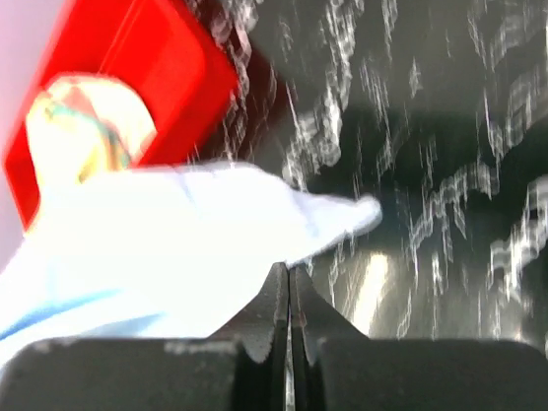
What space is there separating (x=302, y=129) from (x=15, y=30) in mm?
552

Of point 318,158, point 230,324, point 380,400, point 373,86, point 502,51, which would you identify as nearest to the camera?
point 380,400

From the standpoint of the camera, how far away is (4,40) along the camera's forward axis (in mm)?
645

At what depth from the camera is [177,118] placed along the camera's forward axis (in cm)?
42.5

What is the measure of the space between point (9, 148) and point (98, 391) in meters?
0.77

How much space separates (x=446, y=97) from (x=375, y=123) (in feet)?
0.21

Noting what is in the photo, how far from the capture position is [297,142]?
40.4cm

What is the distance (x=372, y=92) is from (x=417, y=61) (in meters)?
0.05

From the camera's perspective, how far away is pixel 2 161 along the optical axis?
0.68m

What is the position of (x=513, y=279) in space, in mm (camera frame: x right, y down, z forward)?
(181, 56, 278)

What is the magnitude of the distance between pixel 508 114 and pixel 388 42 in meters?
0.12

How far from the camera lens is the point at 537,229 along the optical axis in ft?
0.89

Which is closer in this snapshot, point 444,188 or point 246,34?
point 444,188

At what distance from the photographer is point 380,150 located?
34.7 centimetres

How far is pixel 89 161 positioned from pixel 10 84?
0.28 metres

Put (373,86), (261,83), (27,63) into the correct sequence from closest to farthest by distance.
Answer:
(373,86) → (261,83) → (27,63)

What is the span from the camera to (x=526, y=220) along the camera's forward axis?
275 mm

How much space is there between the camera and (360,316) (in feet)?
1.16

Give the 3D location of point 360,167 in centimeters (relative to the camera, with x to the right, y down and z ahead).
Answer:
(8.1, -3.6, 35.9)

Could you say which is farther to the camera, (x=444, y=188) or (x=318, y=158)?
(x=318, y=158)

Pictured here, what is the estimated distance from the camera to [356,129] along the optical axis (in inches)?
14.26

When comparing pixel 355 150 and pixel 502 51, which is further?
pixel 355 150

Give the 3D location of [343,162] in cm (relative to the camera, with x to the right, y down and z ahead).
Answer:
(6.7, -4.1, 36.9)
